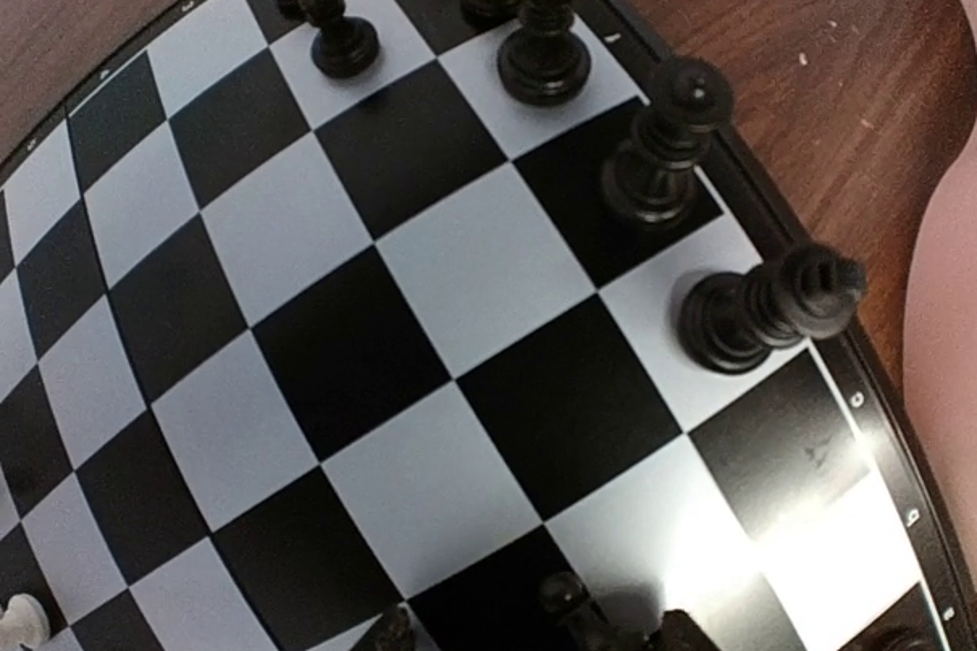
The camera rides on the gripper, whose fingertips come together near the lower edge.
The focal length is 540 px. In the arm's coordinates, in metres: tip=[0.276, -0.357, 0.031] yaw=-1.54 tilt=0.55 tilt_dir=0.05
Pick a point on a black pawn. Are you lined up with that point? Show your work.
Black pawn: pixel (346, 47)
Going straight down, the gripper lands at: (538, 630)
Offset right in the picture ≈ -0.041 m
Offset up in the picture ≈ 0.119 m
Picture right, in the arm's axes = (cos(yaw), sin(yaw)) = (cos(-1.54), sin(-1.54)) = (0.031, -1.000)
Picture up, in the arm's axes = (-sin(yaw), cos(yaw)) = (1.000, 0.031)
Move = offset right × picture right + offset up × picture up = -0.041 × (0.031, -1.000) + 0.119 × (1.000, 0.031) = (0.118, 0.045) m
Target = tip + move = (0.276, -0.357) + (0.118, 0.045) = (0.394, -0.312) m
Length of the move = √(0.118² + 0.045²) = 0.126 m
Lined up (within 0.02 m)? 0.126 ≥ 0.02, so no
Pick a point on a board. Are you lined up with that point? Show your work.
Board: pixel (343, 362)
Going straight down, the gripper lands at: (538, 630)
Offset right in the picture ≈ -0.038 m
Offset up in the picture ≈ 0.052 m
Picture right, in the arm's axes = (cos(yaw), sin(yaw)) = (cos(-1.54), sin(-1.54)) = (0.031, -1.000)
Picture up, in the arm's axes = (-sin(yaw), cos(yaw)) = (1.000, 0.031)
Move = offset right × picture right + offset up × picture up = -0.038 × (0.031, -1.000) + 0.052 × (1.000, 0.031) = (0.051, 0.040) m
Target = tip + move = (0.276, -0.357) + (0.051, 0.040) = (0.327, -0.317) m
Length of the move = √(0.051² + 0.040²) = 0.065 m
Lined up (within 0.02 m)? 0.065 ≥ 0.02, so no
